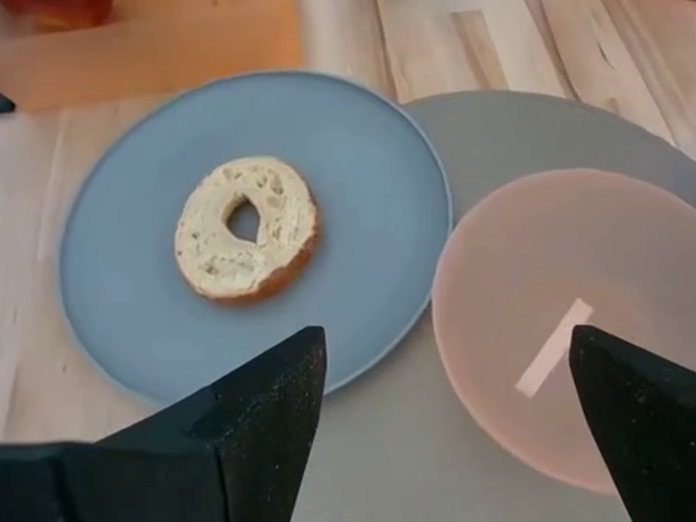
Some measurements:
the bagel camera distance ... 301 mm.
the grey plate located at (x=167, y=339) camera depth ... 300 mm.
